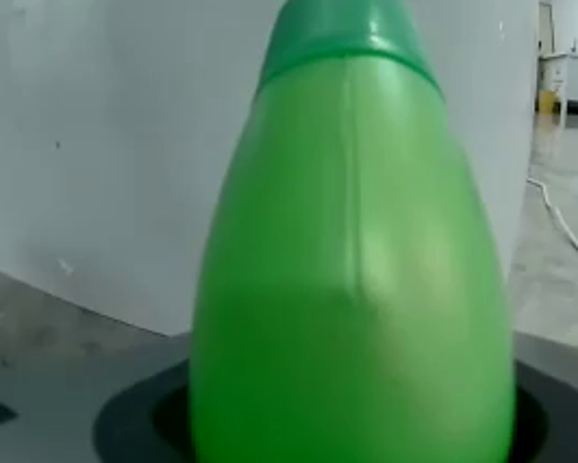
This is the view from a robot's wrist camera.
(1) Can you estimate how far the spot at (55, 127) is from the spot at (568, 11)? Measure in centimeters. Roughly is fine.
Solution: 540 centimeters
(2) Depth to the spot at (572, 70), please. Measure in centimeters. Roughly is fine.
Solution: It's about 270 centimeters away.
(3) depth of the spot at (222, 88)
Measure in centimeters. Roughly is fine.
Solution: 20 centimeters.
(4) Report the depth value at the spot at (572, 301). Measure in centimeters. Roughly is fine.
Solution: Close to 29 centimeters.
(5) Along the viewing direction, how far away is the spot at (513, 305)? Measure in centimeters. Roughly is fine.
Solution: 30 centimeters from the camera.
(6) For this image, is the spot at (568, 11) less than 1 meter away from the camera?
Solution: no
